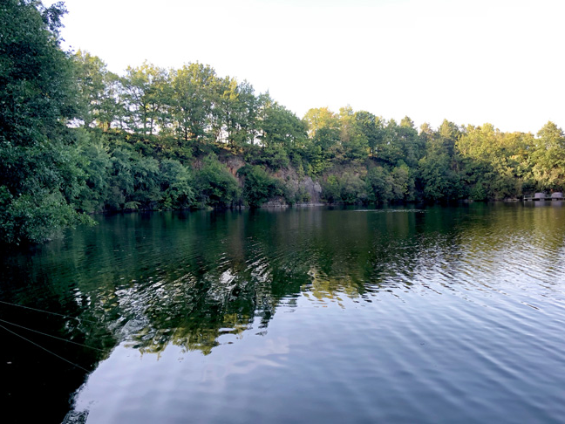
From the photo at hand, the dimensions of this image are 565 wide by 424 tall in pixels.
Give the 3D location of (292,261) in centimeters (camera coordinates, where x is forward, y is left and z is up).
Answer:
(2162, -59, -288)

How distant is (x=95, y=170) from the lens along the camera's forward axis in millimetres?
51312

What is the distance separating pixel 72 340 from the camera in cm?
1050

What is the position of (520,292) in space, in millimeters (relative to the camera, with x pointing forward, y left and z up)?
(14495, -9479, -3206)

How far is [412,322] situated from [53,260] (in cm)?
2053

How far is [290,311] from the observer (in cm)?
1306

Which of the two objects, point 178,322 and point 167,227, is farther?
point 167,227

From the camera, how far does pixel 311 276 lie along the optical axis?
59.7 ft

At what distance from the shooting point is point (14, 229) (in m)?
20.2

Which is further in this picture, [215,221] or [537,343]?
[215,221]

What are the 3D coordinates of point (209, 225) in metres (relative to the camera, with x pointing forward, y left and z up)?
(43.00, 8.42, -1.57)

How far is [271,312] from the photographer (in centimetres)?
1290

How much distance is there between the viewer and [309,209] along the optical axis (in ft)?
255

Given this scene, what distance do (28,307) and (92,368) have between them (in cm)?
632

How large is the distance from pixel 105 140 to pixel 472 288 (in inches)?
2584

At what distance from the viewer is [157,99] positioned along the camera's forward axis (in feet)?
250

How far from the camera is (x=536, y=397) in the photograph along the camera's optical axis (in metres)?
7.28

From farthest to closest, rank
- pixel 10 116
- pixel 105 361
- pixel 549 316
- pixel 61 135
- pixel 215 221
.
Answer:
pixel 215 221, pixel 61 135, pixel 10 116, pixel 549 316, pixel 105 361

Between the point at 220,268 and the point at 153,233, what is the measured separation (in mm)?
17734

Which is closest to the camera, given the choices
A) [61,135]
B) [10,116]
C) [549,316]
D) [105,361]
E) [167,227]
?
[105,361]

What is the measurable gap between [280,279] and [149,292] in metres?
5.83

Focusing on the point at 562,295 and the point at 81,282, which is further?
the point at 81,282

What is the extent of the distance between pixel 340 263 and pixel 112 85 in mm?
70051
